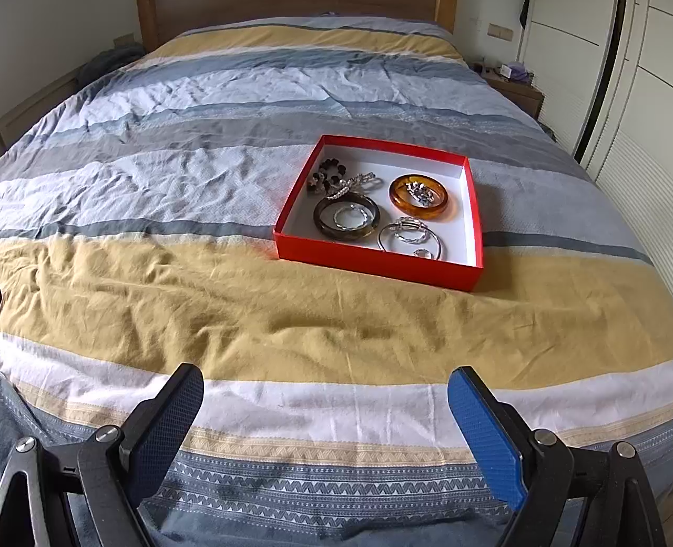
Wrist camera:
Q1. What's the camera depth reading for the small wooden bedside table at (516, 91)? A rough figure will do. Spell it out.
A1. One hundred thirty-five centimetres.

Q2. What's the camera depth reading for point (254, 438)? A rough figure will do. Spell it out.
A2. Twenty centimetres.

Q3. What's the camera depth reading for point (458, 191)? A rough figure will do. Spell it out.
A3. Forty-one centimetres.

